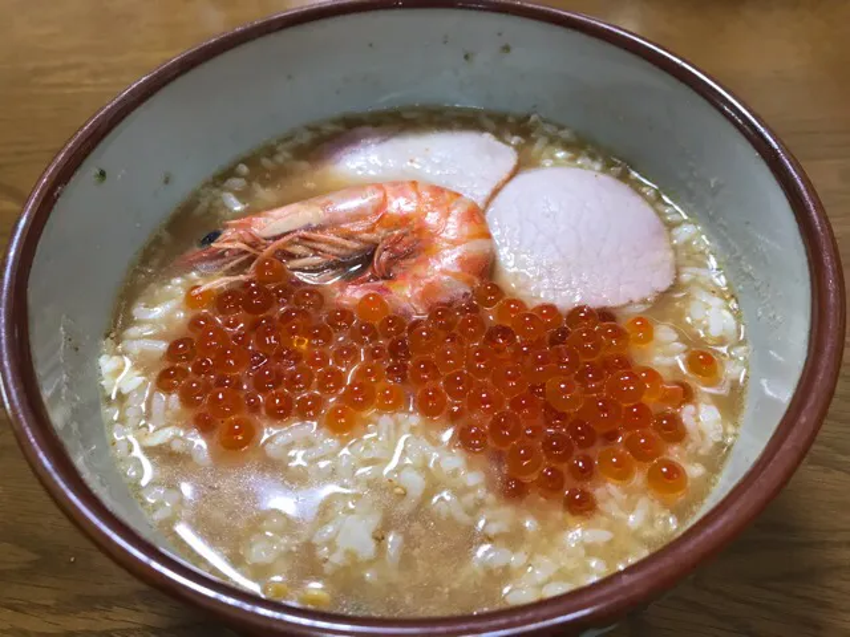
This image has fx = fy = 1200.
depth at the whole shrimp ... 0.306 meters
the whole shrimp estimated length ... 0.078 meters
